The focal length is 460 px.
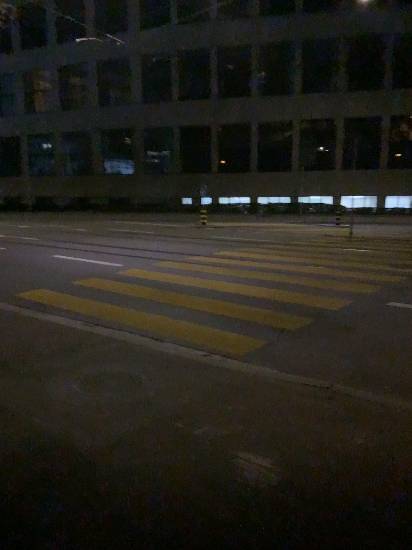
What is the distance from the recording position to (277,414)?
3.20m

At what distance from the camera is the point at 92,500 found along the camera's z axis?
7.56ft

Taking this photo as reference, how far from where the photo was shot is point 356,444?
2.76 metres

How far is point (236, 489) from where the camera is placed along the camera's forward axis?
2.37m

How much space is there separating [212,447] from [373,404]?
1.29 metres

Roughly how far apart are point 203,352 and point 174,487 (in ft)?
7.80

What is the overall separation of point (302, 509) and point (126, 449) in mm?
1123

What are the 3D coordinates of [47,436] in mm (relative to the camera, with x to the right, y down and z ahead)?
(-1022, 1081, 2965)

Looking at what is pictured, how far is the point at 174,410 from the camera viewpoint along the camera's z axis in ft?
10.9

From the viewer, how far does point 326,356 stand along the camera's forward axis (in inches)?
176

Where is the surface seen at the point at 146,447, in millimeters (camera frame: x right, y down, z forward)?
(-364, 1094, 2818)

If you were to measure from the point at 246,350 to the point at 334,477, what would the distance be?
2359 millimetres

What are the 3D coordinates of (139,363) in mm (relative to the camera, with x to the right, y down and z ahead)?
(-631, 905, 4406)

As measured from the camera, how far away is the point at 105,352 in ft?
15.5

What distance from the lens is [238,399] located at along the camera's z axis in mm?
3488

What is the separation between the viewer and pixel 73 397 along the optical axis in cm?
357
